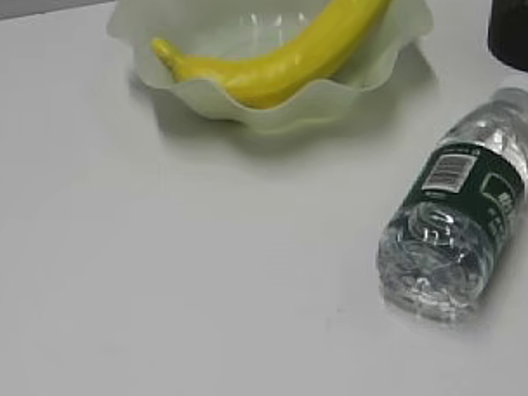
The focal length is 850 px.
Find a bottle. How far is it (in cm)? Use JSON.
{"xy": [443, 242], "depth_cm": 41.9}
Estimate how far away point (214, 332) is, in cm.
45.2
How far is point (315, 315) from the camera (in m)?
0.457
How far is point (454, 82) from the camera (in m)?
0.597
